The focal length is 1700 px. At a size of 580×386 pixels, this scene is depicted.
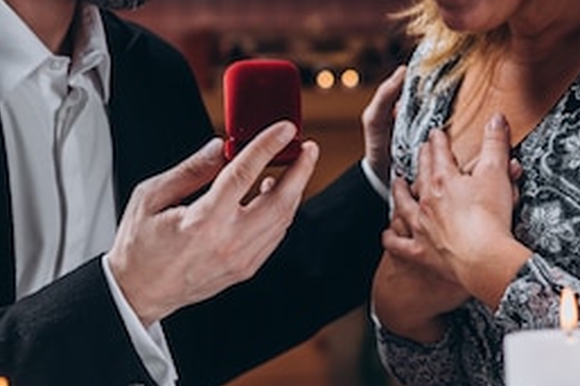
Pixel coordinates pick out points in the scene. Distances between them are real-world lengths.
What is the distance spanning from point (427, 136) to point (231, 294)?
30 cm

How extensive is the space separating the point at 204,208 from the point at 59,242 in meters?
0.52

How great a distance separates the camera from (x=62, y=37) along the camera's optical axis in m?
1.98

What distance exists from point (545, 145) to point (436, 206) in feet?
0.51

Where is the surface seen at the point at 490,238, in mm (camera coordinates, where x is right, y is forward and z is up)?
(178, 1505, -40)

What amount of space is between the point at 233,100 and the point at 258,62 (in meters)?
0.04

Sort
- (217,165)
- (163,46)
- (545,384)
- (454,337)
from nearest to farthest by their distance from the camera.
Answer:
(545,384) → (217,165) → (454,337) → (163,46)

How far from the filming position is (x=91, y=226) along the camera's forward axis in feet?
6.28

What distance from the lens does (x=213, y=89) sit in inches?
194

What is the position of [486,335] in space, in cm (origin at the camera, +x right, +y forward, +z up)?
(19, 169, -14)

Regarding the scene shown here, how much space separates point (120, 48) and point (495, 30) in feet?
1.52

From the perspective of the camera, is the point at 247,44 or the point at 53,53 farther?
the point at 247,44

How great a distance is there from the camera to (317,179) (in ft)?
12.7

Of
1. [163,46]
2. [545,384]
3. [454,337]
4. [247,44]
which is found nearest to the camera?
[545,384]

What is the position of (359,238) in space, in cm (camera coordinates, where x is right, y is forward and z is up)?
(8, 190, -5)

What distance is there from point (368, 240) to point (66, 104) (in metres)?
0.38

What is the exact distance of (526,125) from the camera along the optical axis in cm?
172

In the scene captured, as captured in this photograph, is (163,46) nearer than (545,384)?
No

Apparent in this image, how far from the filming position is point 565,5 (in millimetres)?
1733

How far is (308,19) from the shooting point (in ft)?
18.8

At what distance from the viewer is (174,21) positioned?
563cm

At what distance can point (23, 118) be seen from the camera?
1902 millimetres
